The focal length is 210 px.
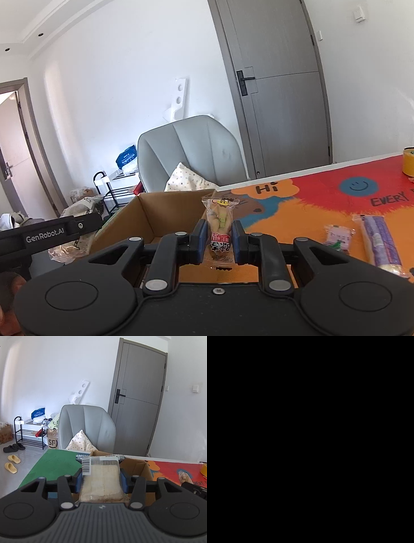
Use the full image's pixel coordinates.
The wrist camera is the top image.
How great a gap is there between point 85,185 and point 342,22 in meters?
3.057

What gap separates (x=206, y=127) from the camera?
3.184ft

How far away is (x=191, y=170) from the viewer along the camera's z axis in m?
0.969

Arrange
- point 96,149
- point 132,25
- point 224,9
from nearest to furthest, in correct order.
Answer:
point 224,9 → point 132,25 → point 96,149

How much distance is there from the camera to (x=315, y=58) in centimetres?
151.8

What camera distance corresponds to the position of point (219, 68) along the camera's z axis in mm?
1691

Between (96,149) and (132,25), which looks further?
(96,149)

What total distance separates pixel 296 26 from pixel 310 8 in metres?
0.228

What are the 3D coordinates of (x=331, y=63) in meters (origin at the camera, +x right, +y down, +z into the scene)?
(0.971, -0.846, 1.312)

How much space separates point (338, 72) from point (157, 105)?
158.3cm

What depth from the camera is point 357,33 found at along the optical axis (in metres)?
0.805

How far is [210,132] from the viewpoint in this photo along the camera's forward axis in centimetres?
96.4

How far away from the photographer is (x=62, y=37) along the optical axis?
67.34 inches

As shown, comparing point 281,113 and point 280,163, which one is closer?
point 281,113

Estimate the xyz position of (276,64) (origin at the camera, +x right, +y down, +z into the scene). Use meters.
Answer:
(0.588, -0.900, 1.606)

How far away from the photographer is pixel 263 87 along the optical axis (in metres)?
1.697

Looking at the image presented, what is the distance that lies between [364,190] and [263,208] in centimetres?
22.2
